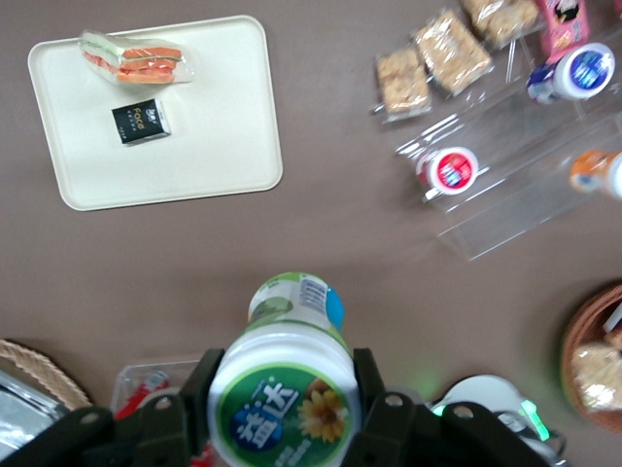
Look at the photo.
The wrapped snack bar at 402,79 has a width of 6.9 centimetres.
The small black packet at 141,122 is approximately 5.5 centimetres in width.
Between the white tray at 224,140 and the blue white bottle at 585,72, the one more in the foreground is the blue white bottle.
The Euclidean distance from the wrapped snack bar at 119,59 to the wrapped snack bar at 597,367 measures 87.3 centimetres.
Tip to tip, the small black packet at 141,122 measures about 7.8 centimetres.
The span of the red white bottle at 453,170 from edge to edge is 5.6 centimetres.
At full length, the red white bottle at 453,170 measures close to 8.1 centimetres.
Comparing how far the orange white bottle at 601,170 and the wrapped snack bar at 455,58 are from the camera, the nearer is the orange white bottle.
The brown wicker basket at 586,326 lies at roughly 60.8 centimetres from the camera.
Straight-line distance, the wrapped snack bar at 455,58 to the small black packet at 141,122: 48.2 centimetres.
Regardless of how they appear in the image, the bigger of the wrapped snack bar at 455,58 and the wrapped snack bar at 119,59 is the wrapped snack bar at 119,59.
